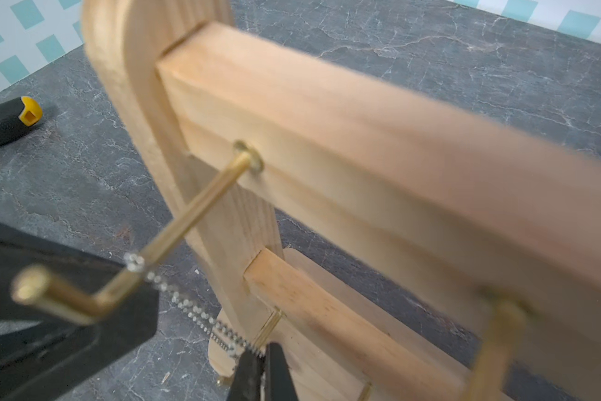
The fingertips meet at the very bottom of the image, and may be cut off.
**Question:** For alignment with the yellow-and-black screwdriver, how should the TCP move sideways and vertically in the tool frame?
(A) 27.0 centimeters left / 0.8 centimeters up (B) 27.0 centimeters right / 0.8 centimeters up
**Answer:** A

**Question:** Would moving the gripper 40 centimeters in its pointing direction leave it still before the yellow-and-black screwdriver?
(A) Yes (B) No
**Answer:** B

